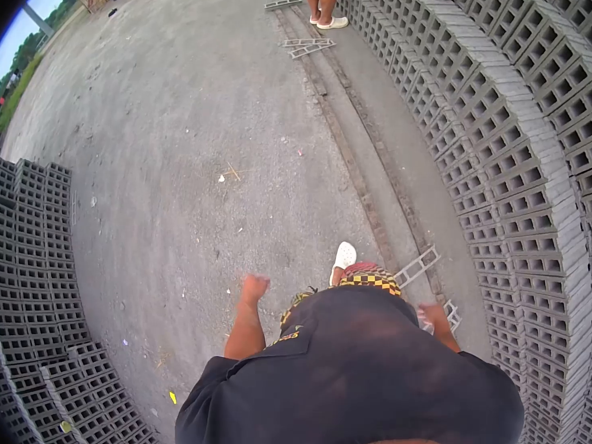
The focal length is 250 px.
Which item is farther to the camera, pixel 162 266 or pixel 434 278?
pixel 162 266

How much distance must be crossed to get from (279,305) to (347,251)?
500 millimetres

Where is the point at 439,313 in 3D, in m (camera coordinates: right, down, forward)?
(0.399, 0.261, 0.579)

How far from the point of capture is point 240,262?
4.769ft

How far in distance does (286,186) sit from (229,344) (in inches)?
43.71

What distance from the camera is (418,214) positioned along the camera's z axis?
4.305 ft

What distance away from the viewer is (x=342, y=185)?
4.658 ft

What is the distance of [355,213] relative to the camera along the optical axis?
1.384 meters

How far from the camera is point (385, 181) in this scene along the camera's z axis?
4.541ft

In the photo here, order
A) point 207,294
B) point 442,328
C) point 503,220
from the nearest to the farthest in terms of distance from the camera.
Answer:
point 442,328 < point 503,220 < point 207,294

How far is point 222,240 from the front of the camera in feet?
4.872

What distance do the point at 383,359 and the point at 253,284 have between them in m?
0.499

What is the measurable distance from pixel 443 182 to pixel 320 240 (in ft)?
2.787

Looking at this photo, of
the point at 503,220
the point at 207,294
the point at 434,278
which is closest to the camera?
the point at 503,220

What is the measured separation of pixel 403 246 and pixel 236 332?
1.114 metres

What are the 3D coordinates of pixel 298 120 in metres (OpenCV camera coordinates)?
(0.005, -0.662, 1.520)

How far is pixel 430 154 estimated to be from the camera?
1.362 m

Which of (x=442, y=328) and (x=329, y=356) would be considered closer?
(x=329, y=356)

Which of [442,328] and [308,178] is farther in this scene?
[308,178]

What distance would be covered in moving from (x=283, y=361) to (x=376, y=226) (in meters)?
1.206

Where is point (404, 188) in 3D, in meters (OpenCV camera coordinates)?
(0.634, -0.203, 1.353)

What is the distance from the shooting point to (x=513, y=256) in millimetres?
836

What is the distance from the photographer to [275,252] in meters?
1.425
